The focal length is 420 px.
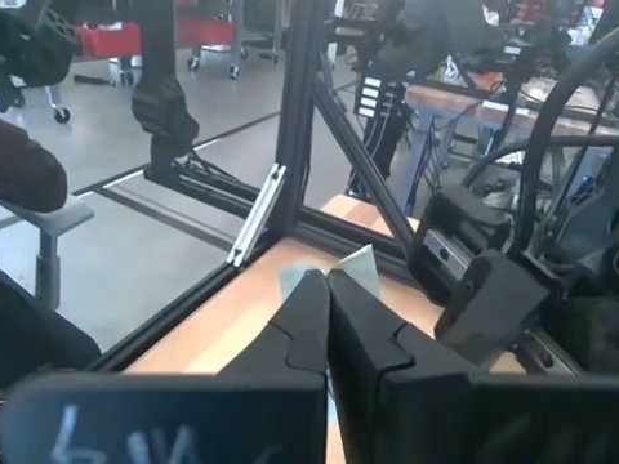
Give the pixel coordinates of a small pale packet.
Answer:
(361, 268)

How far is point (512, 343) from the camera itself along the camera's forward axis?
0.185 m

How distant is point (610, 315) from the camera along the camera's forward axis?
16.9 cm

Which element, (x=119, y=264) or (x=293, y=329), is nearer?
(x=293, y=329)

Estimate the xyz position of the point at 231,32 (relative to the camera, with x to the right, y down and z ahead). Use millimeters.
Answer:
(-866, -2196, 4523)

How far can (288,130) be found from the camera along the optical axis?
0.569 meters

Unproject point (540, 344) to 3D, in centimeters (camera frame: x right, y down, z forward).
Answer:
(9.8, 4.8, 18.2)

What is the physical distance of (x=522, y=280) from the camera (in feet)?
0.589

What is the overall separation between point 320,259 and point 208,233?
1883 mm

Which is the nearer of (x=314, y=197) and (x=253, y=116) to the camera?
(x=314, y=197)

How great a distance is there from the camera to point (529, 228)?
186 mm

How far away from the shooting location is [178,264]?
208.0cm

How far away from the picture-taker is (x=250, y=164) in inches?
130.39

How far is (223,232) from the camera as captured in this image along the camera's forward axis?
2415mm

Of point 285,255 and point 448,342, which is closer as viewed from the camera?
point 448,342

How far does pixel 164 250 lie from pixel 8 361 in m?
1.581

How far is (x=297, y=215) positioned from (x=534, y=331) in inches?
18.47

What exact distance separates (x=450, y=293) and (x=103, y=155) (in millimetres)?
3277
